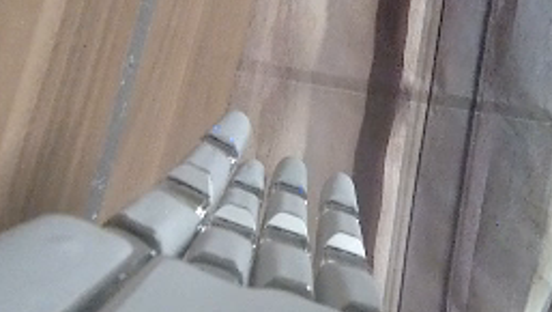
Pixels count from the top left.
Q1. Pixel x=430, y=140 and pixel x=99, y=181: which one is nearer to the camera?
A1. Pixel x=99, y=181

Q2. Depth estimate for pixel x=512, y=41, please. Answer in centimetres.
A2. 49 cm

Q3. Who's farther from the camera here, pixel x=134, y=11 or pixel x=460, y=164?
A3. Pixel x=460, y=164

